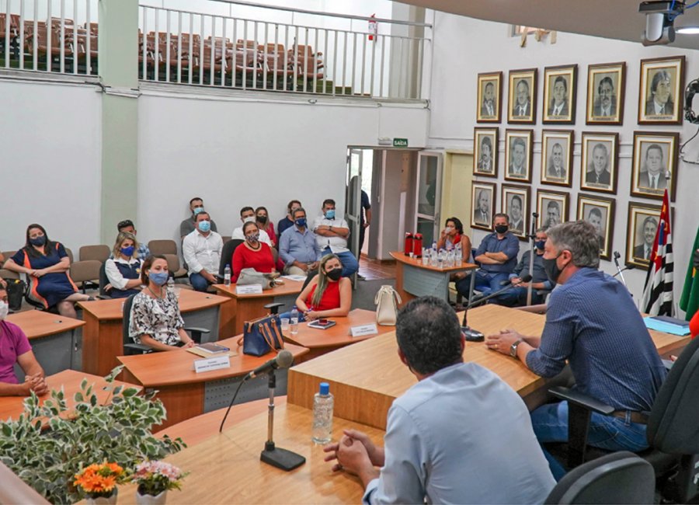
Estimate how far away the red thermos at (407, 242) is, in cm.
943.8
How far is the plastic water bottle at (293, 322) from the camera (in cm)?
561.1
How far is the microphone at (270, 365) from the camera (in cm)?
252.9
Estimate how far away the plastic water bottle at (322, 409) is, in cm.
274.0
